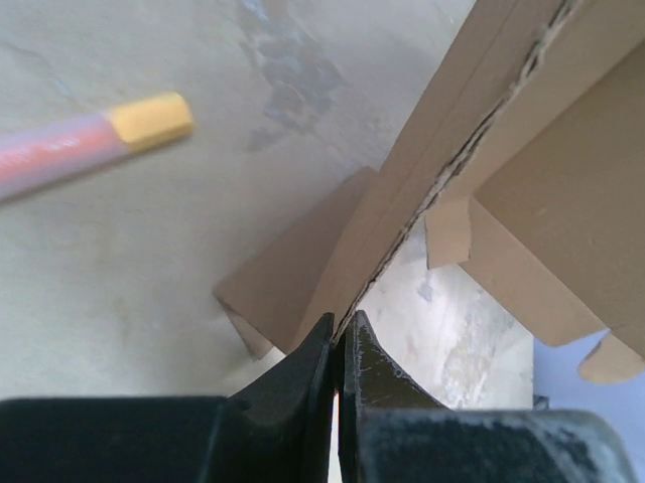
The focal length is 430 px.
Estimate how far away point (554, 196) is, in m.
0.362
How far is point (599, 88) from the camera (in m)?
0.294
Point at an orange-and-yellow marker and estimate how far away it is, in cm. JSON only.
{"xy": [55, 151], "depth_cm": 19.0}
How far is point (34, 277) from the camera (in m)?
0.195
